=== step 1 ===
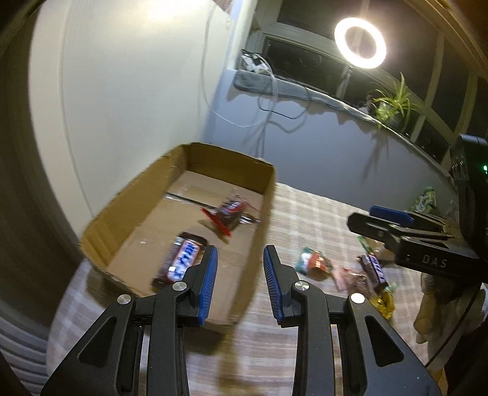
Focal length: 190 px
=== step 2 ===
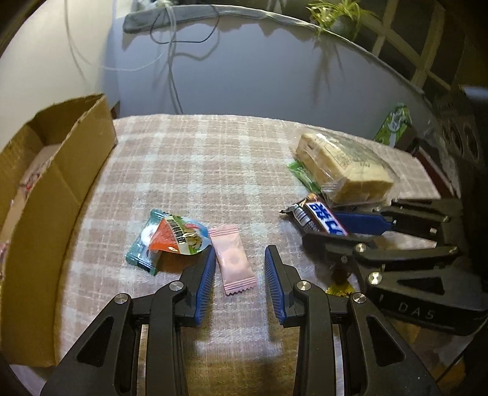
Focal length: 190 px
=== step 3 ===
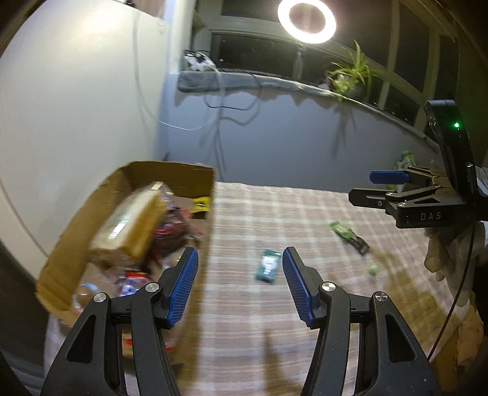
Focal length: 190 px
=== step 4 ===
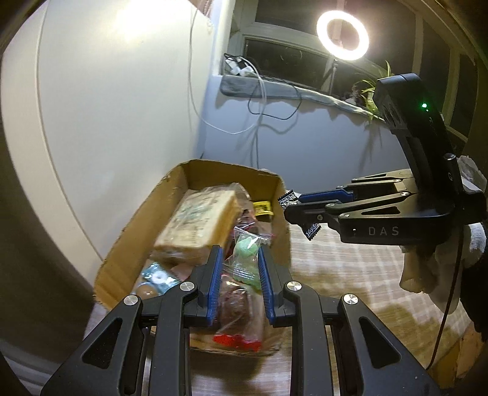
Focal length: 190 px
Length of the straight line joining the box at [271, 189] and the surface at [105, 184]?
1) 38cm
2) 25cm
2) 25cm
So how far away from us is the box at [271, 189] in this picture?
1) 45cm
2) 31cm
2) 31cm
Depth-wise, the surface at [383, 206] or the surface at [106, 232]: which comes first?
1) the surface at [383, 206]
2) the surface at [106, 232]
1) the surface at [383, 206]
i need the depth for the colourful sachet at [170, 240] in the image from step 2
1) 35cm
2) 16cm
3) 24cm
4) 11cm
4) 11cm
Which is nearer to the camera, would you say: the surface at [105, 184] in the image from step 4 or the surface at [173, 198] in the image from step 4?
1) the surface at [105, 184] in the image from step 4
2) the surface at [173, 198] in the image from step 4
1) the surface at [105, 184] in the image from step 4
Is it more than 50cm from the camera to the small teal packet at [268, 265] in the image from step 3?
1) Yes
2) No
2) No
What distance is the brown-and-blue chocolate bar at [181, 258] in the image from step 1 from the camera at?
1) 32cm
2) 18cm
2) 18cm
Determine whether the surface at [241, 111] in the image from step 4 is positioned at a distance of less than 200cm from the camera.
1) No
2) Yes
2) Yes
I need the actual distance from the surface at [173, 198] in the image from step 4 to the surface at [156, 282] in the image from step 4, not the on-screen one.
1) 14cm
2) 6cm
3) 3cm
1) 14cm
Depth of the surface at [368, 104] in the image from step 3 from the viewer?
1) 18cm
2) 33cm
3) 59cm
3) 59cm
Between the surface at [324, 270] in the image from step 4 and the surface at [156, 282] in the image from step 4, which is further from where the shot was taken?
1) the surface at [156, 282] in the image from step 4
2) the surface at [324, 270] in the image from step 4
2) the surface at [324, 270] in the image from step 4
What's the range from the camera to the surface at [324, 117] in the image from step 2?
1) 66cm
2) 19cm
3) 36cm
1) 66cm
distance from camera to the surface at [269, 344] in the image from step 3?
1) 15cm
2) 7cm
1) 15cm
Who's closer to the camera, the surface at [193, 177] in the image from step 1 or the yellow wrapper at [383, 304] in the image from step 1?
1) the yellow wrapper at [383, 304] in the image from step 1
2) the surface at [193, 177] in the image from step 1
1) the yellow wrapper at [383, 304] in the image from step 1
